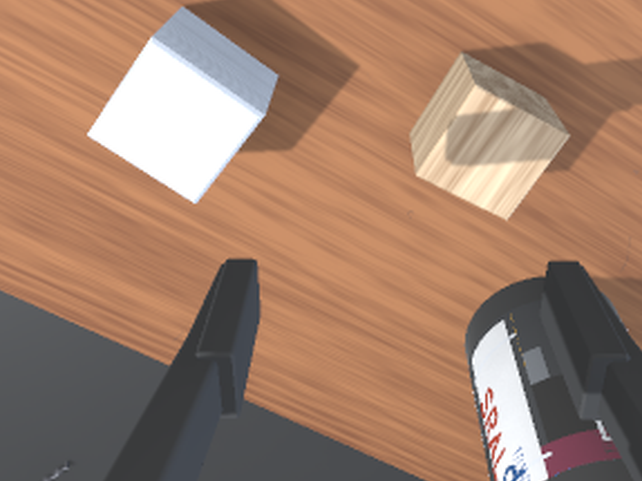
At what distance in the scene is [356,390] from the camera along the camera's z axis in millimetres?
320

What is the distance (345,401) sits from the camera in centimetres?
32.4

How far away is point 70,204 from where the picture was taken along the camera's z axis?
0.903 feet

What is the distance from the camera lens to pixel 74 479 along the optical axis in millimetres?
362

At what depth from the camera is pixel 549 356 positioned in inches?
9.61

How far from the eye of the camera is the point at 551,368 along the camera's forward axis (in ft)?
0.786

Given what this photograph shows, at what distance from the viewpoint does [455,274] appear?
28.3cm

